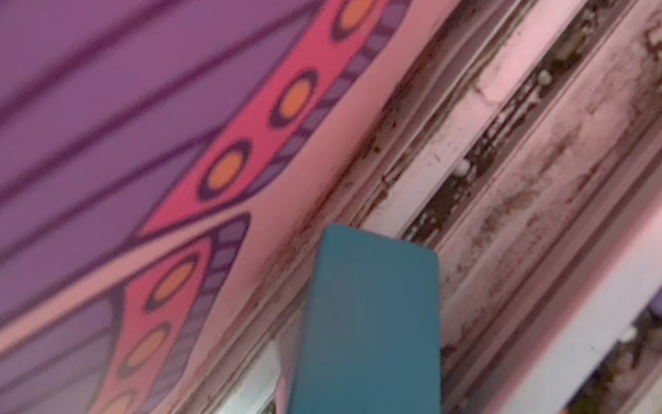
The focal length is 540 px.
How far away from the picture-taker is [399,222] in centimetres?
12.0

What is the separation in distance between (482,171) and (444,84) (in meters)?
0.020

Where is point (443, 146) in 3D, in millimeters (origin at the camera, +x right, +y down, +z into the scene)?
(24, -12, 121)

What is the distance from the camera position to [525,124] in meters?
0.120

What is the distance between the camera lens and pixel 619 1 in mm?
122

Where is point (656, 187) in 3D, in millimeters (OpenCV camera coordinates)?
(59, -3, 103)

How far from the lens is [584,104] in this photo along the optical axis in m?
0.120

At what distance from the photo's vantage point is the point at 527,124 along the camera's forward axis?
0.395 ft

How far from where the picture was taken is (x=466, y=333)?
118 millimetres

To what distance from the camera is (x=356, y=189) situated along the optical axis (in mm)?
121

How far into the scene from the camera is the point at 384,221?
4.73 inches

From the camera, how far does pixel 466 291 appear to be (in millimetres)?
119

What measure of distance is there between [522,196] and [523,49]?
0.098 feet

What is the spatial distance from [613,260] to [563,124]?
0.032 m

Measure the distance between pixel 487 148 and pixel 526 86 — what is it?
0.049ft

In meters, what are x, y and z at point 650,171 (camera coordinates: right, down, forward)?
(0.061, -0.006, 0.108)

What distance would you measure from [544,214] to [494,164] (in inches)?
0.56
